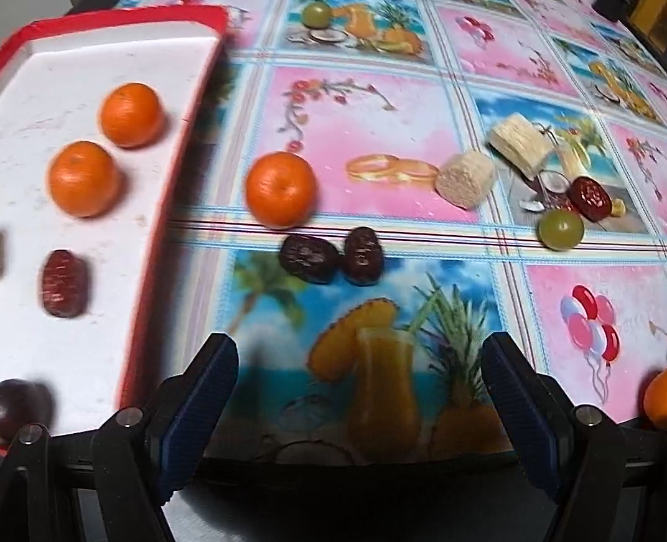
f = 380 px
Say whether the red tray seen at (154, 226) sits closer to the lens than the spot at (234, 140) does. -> Yep
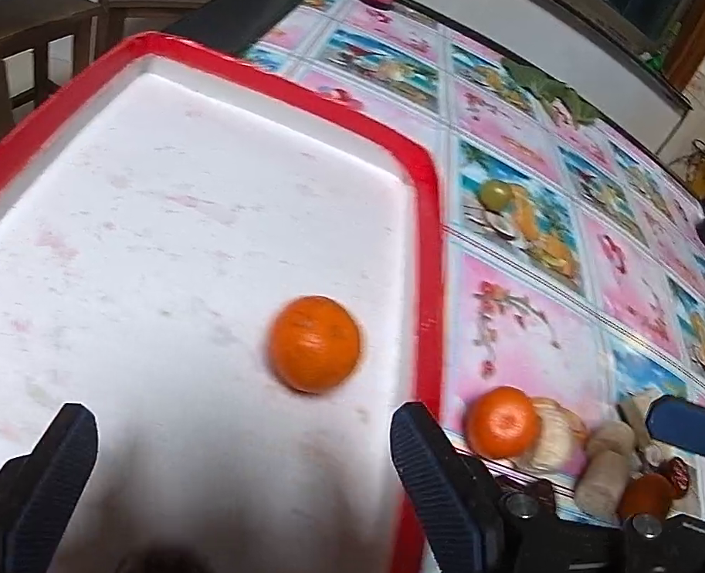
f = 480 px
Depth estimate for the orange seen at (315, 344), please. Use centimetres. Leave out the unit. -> 16.9
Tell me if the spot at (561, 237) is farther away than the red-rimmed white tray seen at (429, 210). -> Yep
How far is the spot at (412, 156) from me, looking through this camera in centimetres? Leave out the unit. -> 30.5
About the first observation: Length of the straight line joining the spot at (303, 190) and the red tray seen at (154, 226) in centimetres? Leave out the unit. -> 6.6
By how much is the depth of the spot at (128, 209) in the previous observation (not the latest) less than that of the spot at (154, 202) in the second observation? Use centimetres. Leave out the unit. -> 4.1
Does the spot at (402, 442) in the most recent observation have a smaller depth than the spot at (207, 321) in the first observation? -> Yep
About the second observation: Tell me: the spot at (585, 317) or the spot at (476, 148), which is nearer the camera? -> spot at (585, 317)
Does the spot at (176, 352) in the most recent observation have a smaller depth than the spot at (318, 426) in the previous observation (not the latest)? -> Nope
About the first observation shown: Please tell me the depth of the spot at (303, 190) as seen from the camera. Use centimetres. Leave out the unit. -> 16.5
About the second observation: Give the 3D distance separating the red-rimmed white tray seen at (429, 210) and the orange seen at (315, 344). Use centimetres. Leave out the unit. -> 13.9
